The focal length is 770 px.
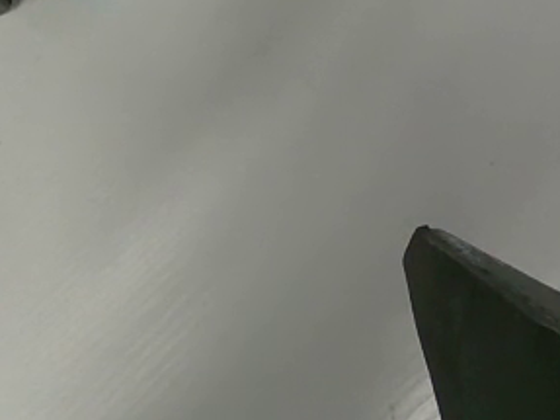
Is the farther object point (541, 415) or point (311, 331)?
point (311, 331)

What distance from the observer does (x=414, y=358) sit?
0.299 meters

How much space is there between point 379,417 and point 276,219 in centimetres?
8.4

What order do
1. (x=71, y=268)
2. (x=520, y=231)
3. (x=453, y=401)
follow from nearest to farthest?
(x=453, y=401) → (x=520, y=231) → (x=71, y=268)

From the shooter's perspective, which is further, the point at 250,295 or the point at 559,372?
the point at 250,295

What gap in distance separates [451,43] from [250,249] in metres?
0.111

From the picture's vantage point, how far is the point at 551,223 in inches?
11.56

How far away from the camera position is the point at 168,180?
0.312 metres

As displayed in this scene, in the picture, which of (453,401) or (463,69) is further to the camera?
(463,69)

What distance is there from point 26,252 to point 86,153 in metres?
0.050

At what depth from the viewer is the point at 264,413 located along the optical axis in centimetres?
30.7

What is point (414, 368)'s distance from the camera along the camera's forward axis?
30.0 cm

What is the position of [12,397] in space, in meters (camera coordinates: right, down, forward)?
(-0.115, 0.080, 0.321)

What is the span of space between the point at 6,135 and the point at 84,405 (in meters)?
0.120

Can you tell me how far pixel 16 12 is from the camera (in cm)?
32.1

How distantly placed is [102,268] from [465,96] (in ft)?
0.526

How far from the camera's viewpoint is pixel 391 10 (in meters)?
0.301

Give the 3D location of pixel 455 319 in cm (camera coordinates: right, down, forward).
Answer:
(2.8, 1.8, 13.1)

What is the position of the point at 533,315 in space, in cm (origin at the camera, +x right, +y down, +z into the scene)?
(3.3, 1.3, 10.4)

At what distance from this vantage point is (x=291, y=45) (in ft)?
1.003

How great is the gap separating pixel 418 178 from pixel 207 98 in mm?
89

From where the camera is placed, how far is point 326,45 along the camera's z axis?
0.304 m

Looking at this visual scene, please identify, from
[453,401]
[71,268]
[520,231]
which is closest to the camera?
[453,401]
